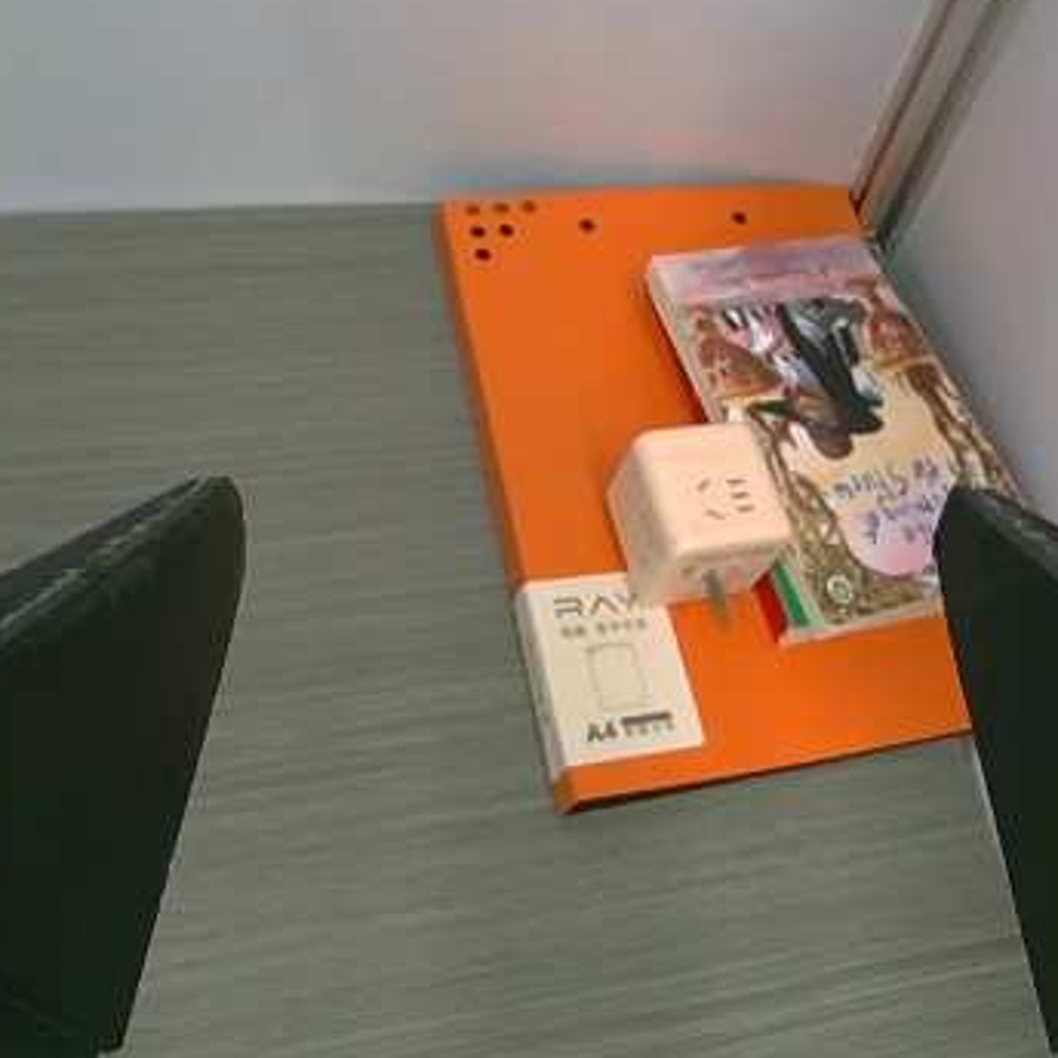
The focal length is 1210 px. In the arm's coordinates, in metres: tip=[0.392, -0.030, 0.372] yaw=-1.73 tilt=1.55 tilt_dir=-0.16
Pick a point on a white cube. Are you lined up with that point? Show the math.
White cube: at (696, 515)
Where the gripper would land if lowered straight down: (464, 1039)
Offset right in the picture ≈ 0.075 m
Offset up in the picture ≈ 0.177 m
Picture right, in the arm's axes = (cos(yaw), sin(yaw)) = (cos(-1.73), sin(-1.73)) = (-0.159, -0.987)
Picture up, in the arm's axes = (-sin(yaw), cos(yaw)) = (0.987, -0.159)
Move = offset right * picture right + offset up * picture up = 0.075 * (-0.159, -0.987) + 0.177 * (0.987, -0.159) = (0.163, -0.102) m
Goal = tip + move = (0.392, -0.030) + (0.163, -0.102) = (0.555, -0.132) m
Distance to move = sqrt(0.163^2 + (-0.102)^2) = 0.192 m
Lined up (within 0.02 m)? 0.192 >= 0.02, so no
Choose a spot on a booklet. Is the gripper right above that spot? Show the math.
Booklet: at (835, 419)
Where the gripper would land if lowered straight down: (464, 1039)
Offset right in the picture ≈ 0.150 m
Offset up in the picture ≈ 0.254 m
Picture right, in the arm's axes = (cos(yaw), sin(yaw)) = (cos(-1.73), sin(-1.73)) = (-0.159, -0.987)
Picture up, in the arm's axes = (-sin(yaw), cos(yaw)) = (0.987, -0.159)
Move = offset right * picture right + offset up * picture up = 0.150 * (-0.159, -0.987) + 0.254 * (0.987, -0.159) = (0.227, -0.188) m
Goal = tip + move = (0.392, -0.030) + (0.227, -0.188) = (0.619, -0.218) m
Distance to move = sqrt(0.227^2 + (-0.188)^2) = 0.295 m
Lined up (within 0.02 m)? 0.295 >= 0.02, so no
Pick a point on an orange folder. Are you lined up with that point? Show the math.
Orange folder: at (558, 376)
Where the gripper would land if lowered straight down: (464, 1039)
Offset right in the picture ≈ 0.021 m
Offset up in the picture ≈ 0.278 m
Picture right, in the arm's axes = (cos(yaw), sin(yaw)) = (cos(-1.73), sin(-1.73)) = (-0.159, -0.987)
Picture up, in the arm's axes = (-sin(yaw), cos(yaw)) = (0.987, -0.159)
Move = offset right * picture right + offset up * picture up = 0.021 * (-0.159, -0.987) + 0.278 * (0.987, -0.159) = (0.271, -0.065) m
Goal = tip + move = (0.392, -0.030) + (0.271, -0.065) = (0.663, -0.095) m
Distance to move = sqrt(0.271^2 + (-0.065)^2) = 0.279 m
Lined up (within 0.02 m)? 0.279 >= 0.02, so no
